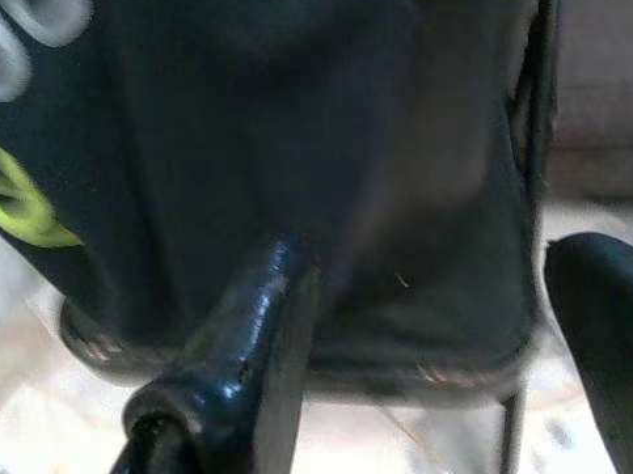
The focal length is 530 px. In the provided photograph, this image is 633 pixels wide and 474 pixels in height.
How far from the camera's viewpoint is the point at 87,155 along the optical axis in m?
0.18

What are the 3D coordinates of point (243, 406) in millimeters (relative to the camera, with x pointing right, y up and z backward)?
(-8, -18, -59)

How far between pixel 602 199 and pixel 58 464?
3.087ft

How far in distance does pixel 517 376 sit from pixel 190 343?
36.6cm

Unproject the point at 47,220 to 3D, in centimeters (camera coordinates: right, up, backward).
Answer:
(-11.1, 0.7, -22.9)

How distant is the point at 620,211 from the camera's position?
2.819 ft

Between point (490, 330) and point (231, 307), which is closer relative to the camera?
point (231, 307)

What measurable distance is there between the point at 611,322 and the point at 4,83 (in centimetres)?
18.2

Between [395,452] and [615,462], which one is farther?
[395,452]

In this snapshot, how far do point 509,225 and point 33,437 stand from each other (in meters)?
0.76

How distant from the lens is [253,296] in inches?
2.82

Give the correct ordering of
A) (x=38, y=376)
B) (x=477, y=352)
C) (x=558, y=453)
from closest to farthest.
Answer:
1. (x=477, y=352)
2. (x=558, y=453)
3. (x=38, y=376)

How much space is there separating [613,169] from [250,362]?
930 millimetres

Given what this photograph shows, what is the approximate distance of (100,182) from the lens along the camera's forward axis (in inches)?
7.31

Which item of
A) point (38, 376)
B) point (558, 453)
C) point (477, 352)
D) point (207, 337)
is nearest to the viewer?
point (207, 337)

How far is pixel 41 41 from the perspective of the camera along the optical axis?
6.36 inches

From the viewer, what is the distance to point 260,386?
0.06m

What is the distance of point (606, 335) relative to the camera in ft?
0.26

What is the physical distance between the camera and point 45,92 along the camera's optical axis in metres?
0.17

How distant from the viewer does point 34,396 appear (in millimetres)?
857

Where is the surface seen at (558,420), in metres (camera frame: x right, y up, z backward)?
(0.326, -0.247, -0.700)

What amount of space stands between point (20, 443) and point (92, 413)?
4.23 inches

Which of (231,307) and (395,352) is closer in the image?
(231,307)
